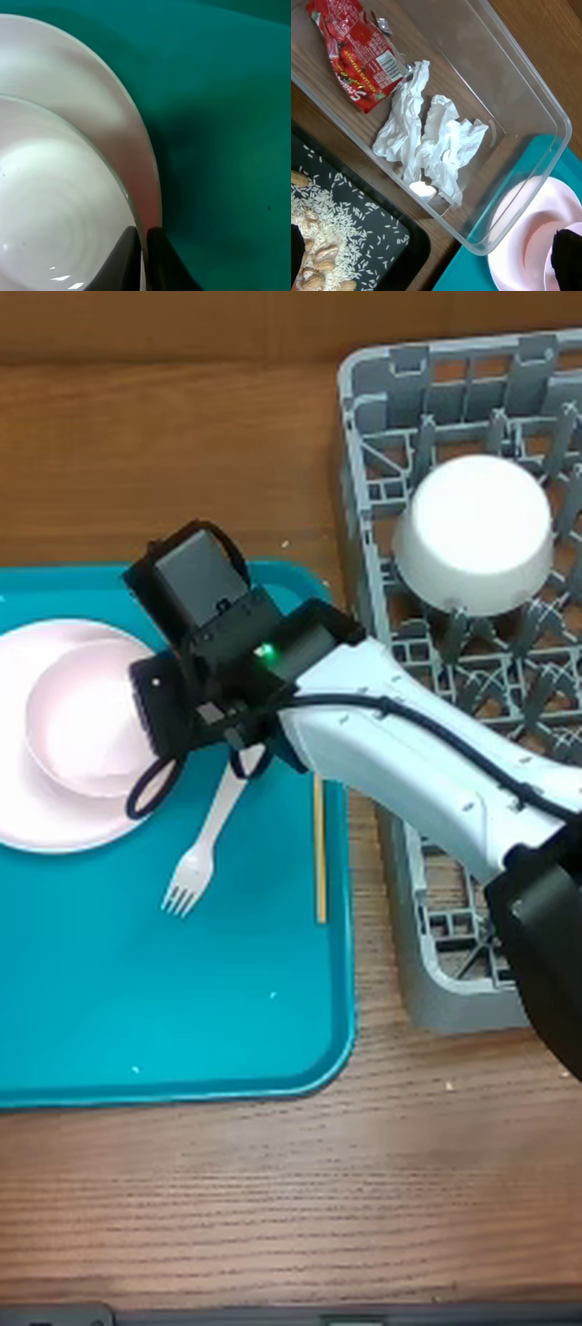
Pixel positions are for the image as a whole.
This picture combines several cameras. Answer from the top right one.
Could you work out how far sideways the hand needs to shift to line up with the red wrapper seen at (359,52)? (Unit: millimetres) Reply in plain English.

The off-center distance of the red wrapper seen at (359,52) from the gripper centerline is 74 mm to the left.

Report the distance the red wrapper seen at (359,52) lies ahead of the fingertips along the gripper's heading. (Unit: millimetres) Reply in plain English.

Measured along the approach axis, the fingertips are short of the red wrapper seen at (359,52) by 225 mm.

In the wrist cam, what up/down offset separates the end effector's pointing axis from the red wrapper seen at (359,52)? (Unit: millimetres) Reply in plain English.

Seen from the wrist camera, the red wrapper seen at (359,52) sits off the gripper axis vertically, at 39 mm up.

